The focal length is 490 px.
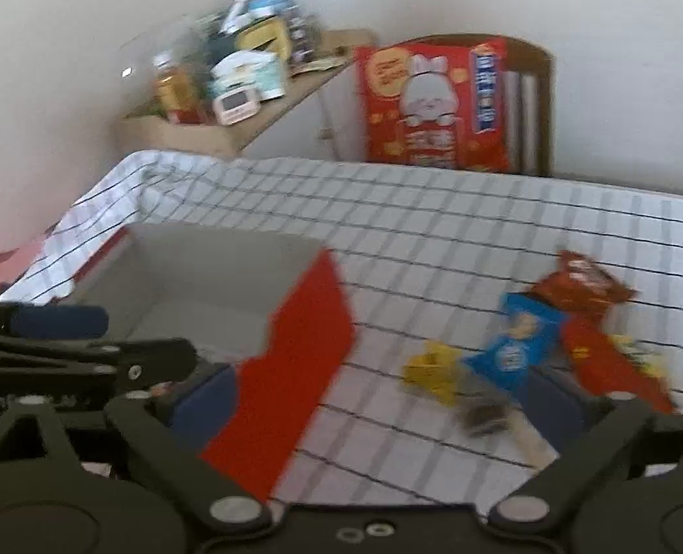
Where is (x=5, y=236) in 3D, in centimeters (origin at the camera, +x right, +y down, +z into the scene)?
(-64.2, -6.8, 76.5)

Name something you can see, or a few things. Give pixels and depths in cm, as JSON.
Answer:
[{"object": "red-and-white cardboard box", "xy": [301, 360], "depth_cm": 37.1}, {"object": "yellow packet", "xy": [435, 377], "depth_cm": 36.4}, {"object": "red packet", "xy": [608, 364], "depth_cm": 28.1}, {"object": "blue packet", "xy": [520, 344], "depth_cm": 35.2}, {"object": "brown packet", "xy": [585, 285], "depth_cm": 36.6}]

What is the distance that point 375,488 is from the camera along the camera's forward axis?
1.099ft

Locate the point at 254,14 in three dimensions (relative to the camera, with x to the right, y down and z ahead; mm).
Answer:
(-224, -632, 1050)

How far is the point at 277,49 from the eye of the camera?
1.090 meters

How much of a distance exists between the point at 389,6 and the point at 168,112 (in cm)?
62.9

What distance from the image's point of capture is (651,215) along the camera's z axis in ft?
1.539

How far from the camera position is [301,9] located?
120.1cm

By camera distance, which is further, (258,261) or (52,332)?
(258,261)

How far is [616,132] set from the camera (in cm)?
102.2

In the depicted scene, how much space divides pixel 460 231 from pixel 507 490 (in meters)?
0.305

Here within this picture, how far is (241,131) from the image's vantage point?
857mm

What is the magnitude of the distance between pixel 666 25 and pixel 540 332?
924 mm

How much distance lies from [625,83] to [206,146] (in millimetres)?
933

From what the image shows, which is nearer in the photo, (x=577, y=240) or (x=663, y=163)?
(x=577, y=240)

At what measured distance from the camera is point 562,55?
97.1cm

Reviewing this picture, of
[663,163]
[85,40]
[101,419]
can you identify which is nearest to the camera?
[101,419]

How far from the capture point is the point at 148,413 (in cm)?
8.5
